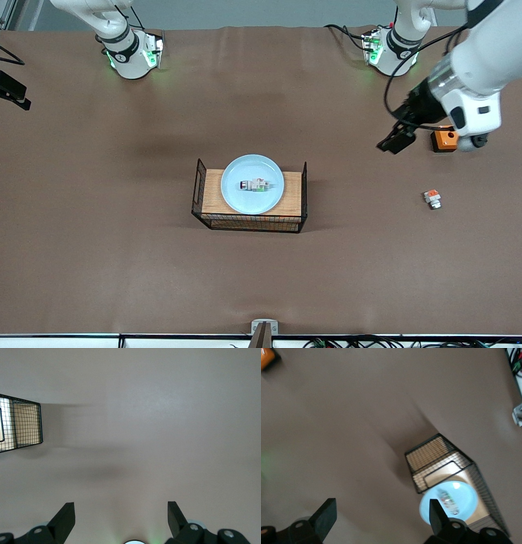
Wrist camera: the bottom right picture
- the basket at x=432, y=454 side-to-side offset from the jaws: Right by 13.8 cm.
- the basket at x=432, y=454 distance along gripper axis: 34.8 cm.
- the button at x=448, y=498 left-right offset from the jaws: Right by 19.3 cm.
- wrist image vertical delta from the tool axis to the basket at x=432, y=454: Up by 0.8 cm.
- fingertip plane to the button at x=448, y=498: 34.1 cm.
